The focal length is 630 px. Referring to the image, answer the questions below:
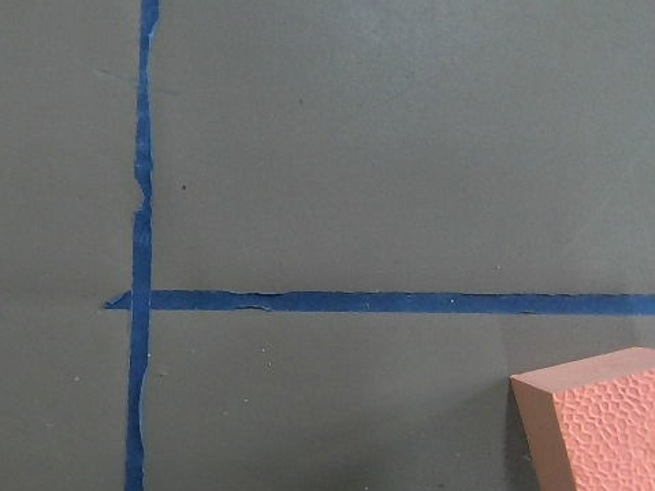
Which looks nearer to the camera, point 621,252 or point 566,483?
point 566,483

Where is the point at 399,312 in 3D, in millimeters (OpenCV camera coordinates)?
(35, 33, 310)

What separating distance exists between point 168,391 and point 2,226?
123 mm

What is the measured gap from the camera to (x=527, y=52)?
319 mm

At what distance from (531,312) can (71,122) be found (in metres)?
0.25

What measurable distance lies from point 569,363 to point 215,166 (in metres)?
0.20

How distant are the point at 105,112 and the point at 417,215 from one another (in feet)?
0.55

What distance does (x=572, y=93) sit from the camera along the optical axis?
0.32 meters

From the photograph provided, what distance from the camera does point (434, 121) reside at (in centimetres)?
31.8

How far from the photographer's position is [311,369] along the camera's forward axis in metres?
0.31

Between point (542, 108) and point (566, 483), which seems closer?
point (566, 483)

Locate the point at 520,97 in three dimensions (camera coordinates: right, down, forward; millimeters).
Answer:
(94, -72, 317)

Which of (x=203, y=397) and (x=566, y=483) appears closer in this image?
(x=566, y=483)

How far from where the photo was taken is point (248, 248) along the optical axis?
1.036 feet

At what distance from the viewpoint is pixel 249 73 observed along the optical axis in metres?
0.32

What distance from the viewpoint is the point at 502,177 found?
31.4 centimetres

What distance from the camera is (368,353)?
12.15 inches

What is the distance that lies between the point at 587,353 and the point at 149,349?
21.3 centimetres

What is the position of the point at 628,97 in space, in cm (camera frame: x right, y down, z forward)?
(14.5, -7.1, 31.5)

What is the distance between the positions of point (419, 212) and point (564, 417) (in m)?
0.12

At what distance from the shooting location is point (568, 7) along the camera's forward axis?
1.049 ft
